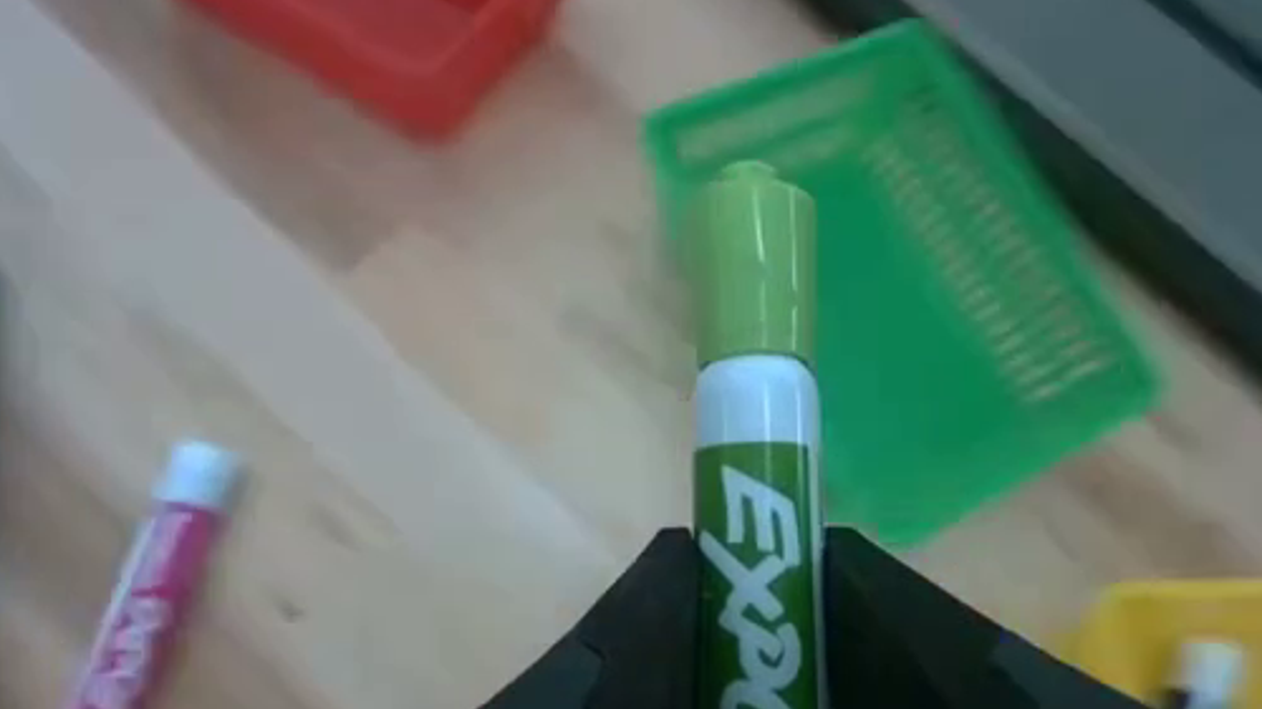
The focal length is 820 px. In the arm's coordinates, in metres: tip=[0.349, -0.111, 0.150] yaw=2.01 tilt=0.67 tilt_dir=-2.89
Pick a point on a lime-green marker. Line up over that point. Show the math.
Lime-green marker: pixel (755, 563)
Spot straight below the gripper: (758, 554)
Gap right in the image: about -0.004 m
Gap up in the image: about -0.004 m
Image right, in the arm's axes = (cos(yaw), sin(yaw)) = (cos(2.01), sin(2.01)) = (-0.425, 0.905)
Image up, in the arm's axes = (-sin(yaw), cos(yaw)) = (-0.905, -0.425)
Move = gap right * image right + gap up * image up = -0.004 * (-0.425, 0.905) + (-0.004) * (-0.905, -0.425) = (0.005, -0.002) m
Goal = tip + move = (0.349, -0.111) + (0.005, -0.002) = (0.354, -0.113) m
Distance to move = sqrt(0.005^2 + (-0.002)^2) = 0.005 m
Lined up before the move (within 0.02 m)? 0.005 < 0.02, so yes
